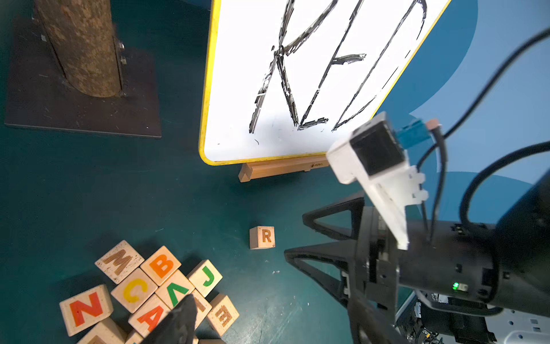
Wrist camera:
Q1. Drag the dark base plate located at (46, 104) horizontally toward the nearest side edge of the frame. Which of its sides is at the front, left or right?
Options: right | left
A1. left

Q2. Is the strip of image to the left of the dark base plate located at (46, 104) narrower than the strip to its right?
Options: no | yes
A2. yes

